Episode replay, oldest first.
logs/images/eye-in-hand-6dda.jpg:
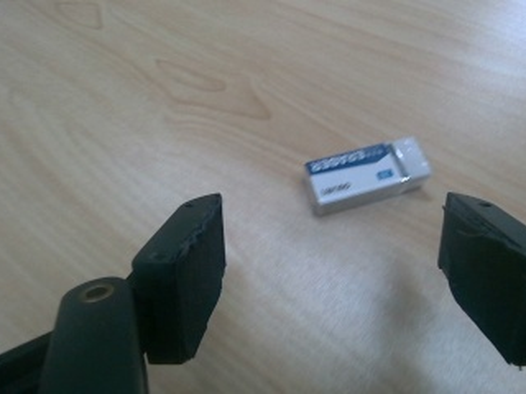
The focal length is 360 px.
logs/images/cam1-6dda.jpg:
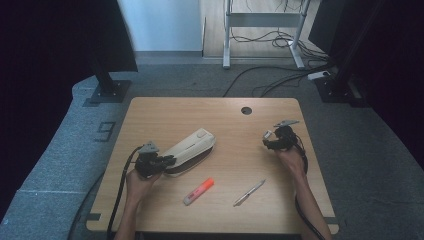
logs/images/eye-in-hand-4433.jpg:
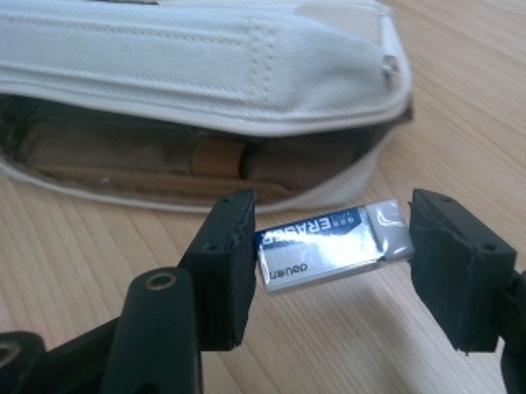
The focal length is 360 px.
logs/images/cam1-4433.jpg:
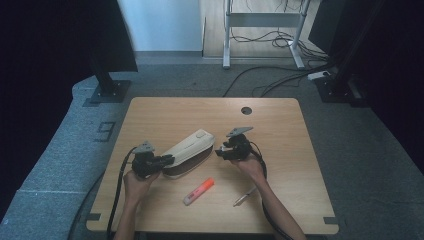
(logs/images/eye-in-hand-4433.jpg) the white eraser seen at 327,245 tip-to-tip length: 3.9 centimetres
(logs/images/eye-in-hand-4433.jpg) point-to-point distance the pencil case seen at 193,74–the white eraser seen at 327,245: 7.7 centimetres
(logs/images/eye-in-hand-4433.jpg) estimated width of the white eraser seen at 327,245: 1.6 centimetres
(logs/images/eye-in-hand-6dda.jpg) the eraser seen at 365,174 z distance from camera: 12.7 centimetres
